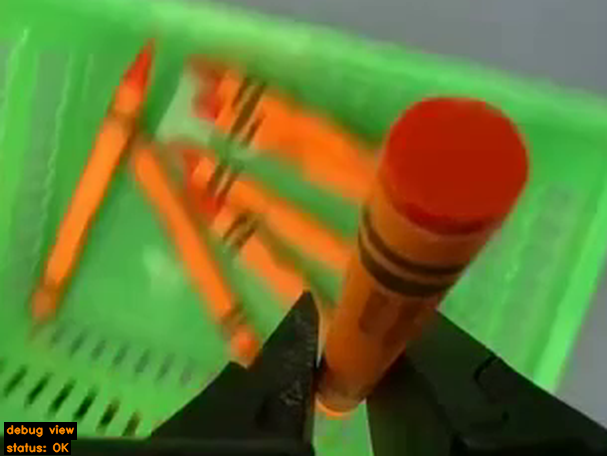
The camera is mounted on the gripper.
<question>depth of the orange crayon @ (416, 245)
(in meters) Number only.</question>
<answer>0.051</answer>
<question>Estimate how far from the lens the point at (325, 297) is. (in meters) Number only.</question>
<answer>0.096</answer>
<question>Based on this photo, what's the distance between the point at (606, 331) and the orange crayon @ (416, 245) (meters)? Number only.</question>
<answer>0.173</answer>
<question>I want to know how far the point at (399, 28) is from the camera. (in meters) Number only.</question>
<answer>0.183</answer>
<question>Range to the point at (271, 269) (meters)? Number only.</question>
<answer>0.192</answer>
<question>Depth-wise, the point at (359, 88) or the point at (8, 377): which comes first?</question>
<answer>point at (359, 88)</answer>
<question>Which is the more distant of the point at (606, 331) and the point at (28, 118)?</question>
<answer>point at (606, 331)</answer>
